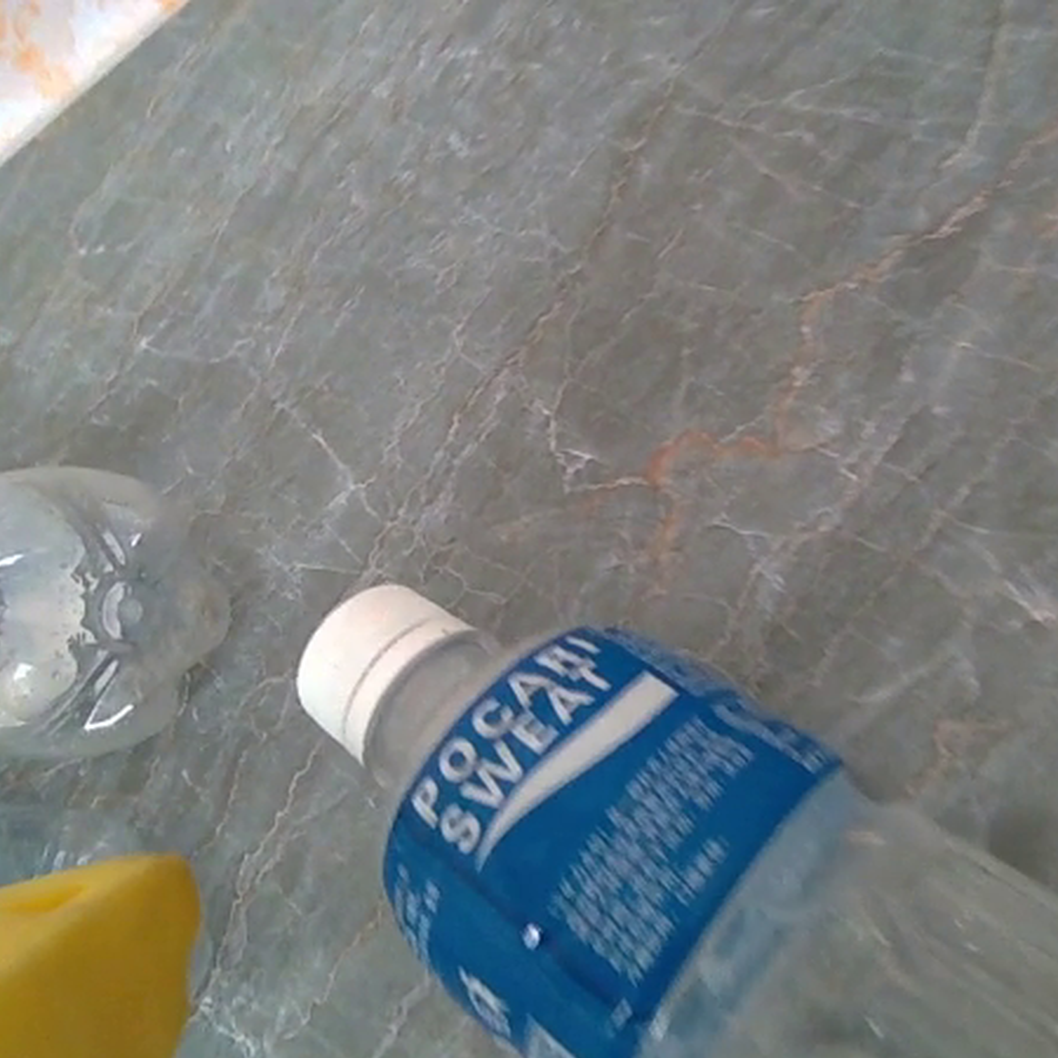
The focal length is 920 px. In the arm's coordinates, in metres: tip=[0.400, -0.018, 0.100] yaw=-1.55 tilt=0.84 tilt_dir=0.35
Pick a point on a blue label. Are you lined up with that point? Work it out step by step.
Blue label: at (591, 809)
Going straight down, the gripper lands at: (725, 897)
Offset right in the image ≈ -0.018 m
Offset up in the image ≈ 0.011 m
Image right, in the arm's axes = (cos(yaw), sin(yaw)) = (cos(-1.55), sin(-1.55)) = (0.021, -1.000)
Image up, in the arm's axes = (-sin(yaw), cos(yaw)) = (1.000, 0.021)
Move = offset right × image right + offset up × image up = -0.018 × (0.021, -1.000) + 0.011 × (1.000, 0.021) = (0.011, 0.018) m
Goal = tip + move = (0.400, -0.018) + (0.011, 0.018) = (0.411, 0.000) m
Distance to move = √(0.011² + 0.018²) = 0.021 m
Lined up (within 0.02 m)? 0.021 ≥ 0.02, so no
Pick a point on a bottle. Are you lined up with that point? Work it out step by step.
Bottle: at (57, 600)
Going straight down, the gripper lands at: (725, 897)
Offset right in the image ≈ -0.137 m
Offset up in the image ≈ 0.054 m
Image right, in the arm's axes = (cos(yaw), sin(yaw)) = (cos(-1.55), sin(-1.55)) = (0.021, -1.000)
Image up, in the arm's axes = (-sin(yaw), cos(yaw)) = (1.000, 0.021)
Move = offset right × image right + offset up × image up = -0.137 × (0.021, -1.000) + 0.054 × (1.000, 0.021) = (0.051, 0.138) m
Goal = tip + move = (0.400, -0.018) + (0.051, 0.138) = (0.451, 0.120) m
Distance to move = √(0.051² + 0.138²) = 0.147 m
Lined up (within 0.02 m)? 0.147 ≥ 0.02, so no
